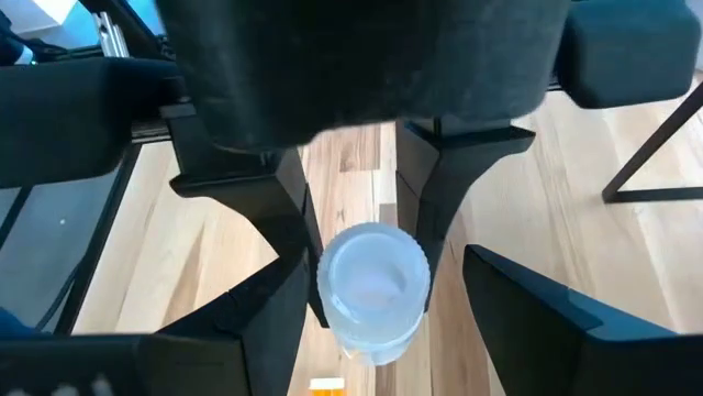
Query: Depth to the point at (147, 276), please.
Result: 36.8 centimetres
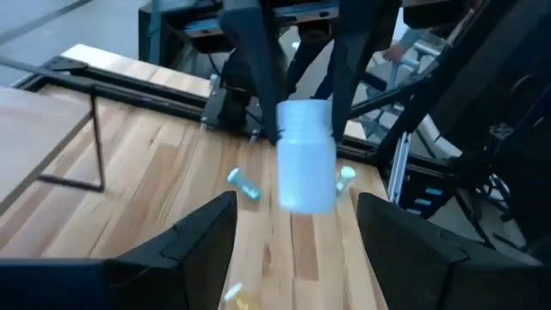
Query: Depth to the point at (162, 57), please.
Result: 159.6 centimetres
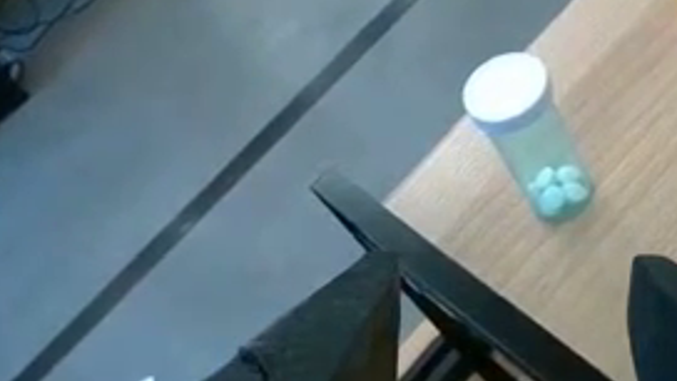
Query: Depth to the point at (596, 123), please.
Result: 28.5 centimetres
